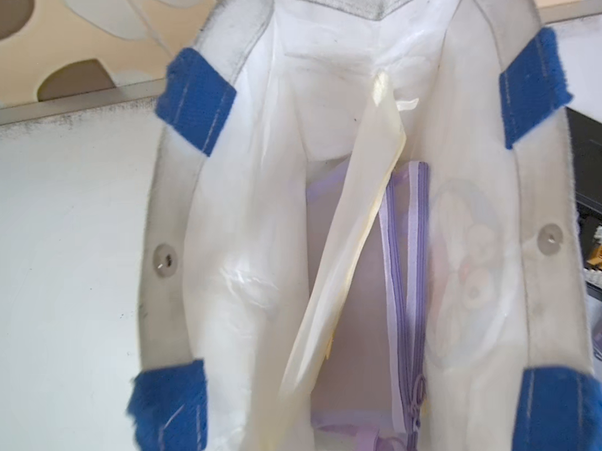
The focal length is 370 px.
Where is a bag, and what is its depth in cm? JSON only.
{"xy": [333, 41], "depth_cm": 22.5}
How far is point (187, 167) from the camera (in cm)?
18.6
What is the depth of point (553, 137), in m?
0.17
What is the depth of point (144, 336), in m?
0.16
